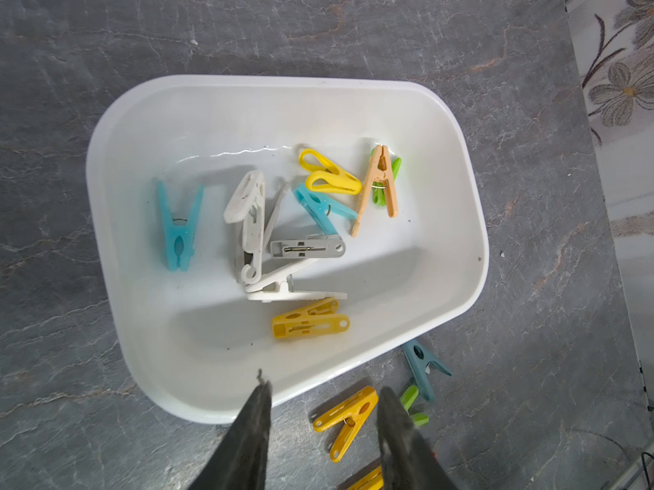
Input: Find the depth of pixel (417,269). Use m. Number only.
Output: 0.260
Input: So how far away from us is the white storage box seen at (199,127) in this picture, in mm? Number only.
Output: 166
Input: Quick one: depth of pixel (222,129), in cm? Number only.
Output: 17.5
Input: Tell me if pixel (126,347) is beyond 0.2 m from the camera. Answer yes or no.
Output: No
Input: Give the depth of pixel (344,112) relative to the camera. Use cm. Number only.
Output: 20.1
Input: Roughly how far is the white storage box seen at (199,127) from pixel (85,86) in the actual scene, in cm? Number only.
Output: 8.0
